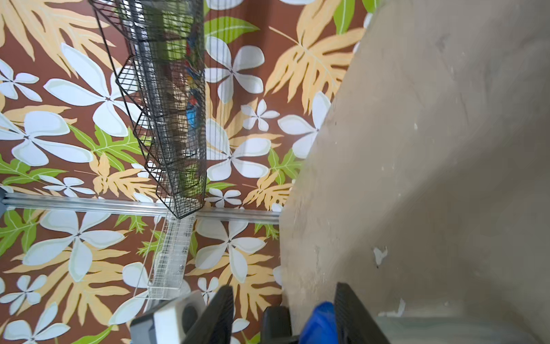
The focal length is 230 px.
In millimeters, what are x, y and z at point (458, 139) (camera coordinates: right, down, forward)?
(175, -29, 213)

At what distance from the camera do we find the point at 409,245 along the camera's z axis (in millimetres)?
263

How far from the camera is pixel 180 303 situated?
18.1cm

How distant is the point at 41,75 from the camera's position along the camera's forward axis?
47.3 centimetres

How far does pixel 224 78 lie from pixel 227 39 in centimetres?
7.9

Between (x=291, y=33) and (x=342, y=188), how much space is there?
290mm

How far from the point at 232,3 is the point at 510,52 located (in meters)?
0.39

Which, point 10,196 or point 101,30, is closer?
point 101,30

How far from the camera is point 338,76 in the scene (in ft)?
1.64

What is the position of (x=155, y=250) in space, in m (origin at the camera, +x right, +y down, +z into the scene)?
(-0.419, 0.258, 0.832)

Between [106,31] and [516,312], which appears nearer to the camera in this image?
[516,312]

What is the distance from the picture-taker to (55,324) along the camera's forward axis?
0.68 meters

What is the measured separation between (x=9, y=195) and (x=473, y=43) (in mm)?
1253

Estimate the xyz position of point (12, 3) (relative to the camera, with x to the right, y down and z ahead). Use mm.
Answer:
(-420, -252, 375)

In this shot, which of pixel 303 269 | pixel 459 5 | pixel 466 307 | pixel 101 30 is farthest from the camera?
pixel 303 269

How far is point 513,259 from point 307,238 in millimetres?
449

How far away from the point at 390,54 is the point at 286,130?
1.089 ft

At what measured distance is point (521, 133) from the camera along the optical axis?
0.17 meters

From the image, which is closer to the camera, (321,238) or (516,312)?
(516,312)

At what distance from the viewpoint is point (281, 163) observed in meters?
0.74

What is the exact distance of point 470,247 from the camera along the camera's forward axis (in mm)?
196

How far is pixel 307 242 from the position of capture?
23.29 inches

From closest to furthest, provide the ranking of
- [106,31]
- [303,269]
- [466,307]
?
[466,307] → [106,31] → [303,269]
